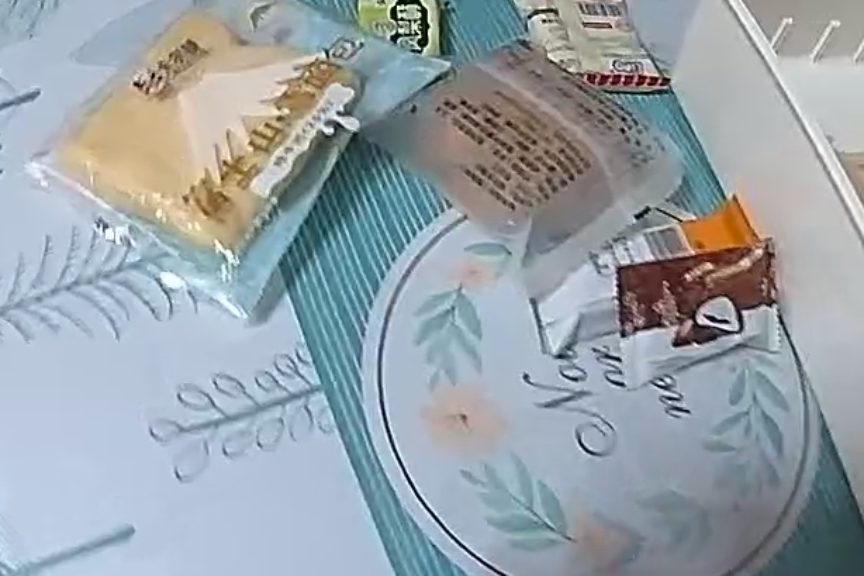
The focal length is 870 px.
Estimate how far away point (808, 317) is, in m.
0.376
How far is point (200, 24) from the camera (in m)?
0.374
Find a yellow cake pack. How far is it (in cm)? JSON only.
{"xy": [203, 145], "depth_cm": 34.5}
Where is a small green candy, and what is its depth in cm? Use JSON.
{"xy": [403, 21], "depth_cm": 41.0}
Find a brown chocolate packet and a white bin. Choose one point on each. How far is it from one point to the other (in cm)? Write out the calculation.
Brown chocolate packet: at (695, 293), depth ~ 36.5 cm
White bin: at (780, 96), depth ~ 35.3 cm
Offset across the image ~ 9.6 cm
Depth offset = 36.5 - 35.3 = 1.2 cm
Total distance = sqrt(offset across the image**2 + depth offset**2) = sqrt(9.6**2 + 1.2**2) = 9.7 cm
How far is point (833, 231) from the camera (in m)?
0.342
